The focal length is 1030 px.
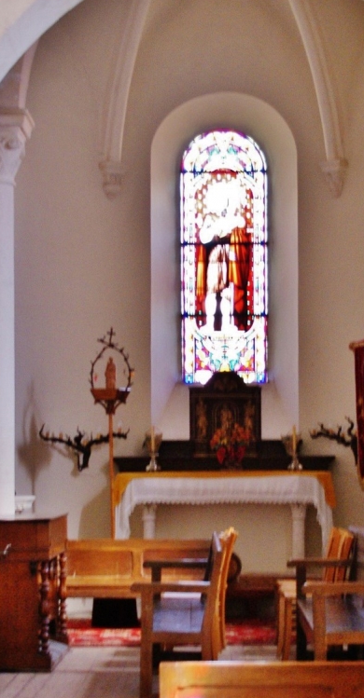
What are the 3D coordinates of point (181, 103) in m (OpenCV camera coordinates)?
(0.00, -2.44, 10.51)

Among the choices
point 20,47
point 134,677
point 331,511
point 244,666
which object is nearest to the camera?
point 244,666

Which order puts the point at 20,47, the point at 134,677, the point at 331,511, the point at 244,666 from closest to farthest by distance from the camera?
the point at 244,666, the point at 20,47, the point at 134,677, the point at 331,511

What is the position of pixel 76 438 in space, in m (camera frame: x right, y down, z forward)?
(-1.01, 0.86, 9.84)

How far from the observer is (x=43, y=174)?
1037 cm

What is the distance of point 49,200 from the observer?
10344 mm

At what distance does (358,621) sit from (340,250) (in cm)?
577

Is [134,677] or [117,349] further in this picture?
[117,349]

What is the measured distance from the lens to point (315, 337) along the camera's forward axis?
33.4 feet

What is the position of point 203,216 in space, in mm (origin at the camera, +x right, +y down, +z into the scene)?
(230, -1356, 10750)

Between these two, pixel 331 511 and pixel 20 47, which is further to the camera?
pixel 331 511

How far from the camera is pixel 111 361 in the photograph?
9332mm

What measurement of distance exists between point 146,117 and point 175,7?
1.08m

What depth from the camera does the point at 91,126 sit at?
10419 millimetres

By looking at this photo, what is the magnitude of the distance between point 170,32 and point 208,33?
38 centimetres

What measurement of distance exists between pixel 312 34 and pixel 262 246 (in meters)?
2.10

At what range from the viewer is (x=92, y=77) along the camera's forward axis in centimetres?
1034

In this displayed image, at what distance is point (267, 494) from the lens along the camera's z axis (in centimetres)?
900

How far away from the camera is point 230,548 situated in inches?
211

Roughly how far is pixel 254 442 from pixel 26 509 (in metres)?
2.24

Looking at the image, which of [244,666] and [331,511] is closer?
[244,666]

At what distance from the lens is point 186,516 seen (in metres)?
9.77

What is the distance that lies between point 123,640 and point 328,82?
5757mm
